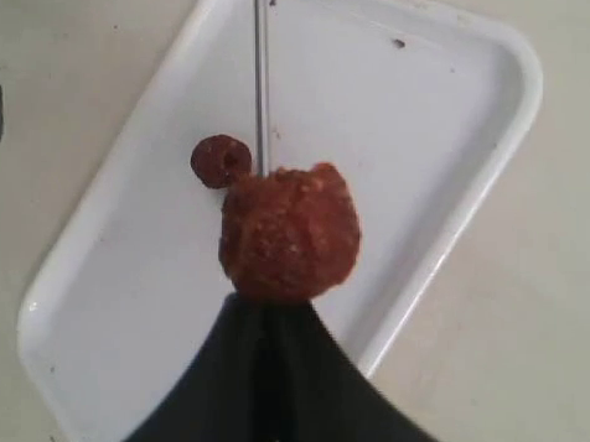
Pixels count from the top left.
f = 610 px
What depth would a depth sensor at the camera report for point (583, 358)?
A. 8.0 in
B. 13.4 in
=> A
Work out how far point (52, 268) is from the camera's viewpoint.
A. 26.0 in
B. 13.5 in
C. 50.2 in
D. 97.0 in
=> B
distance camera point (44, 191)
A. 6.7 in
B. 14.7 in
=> B
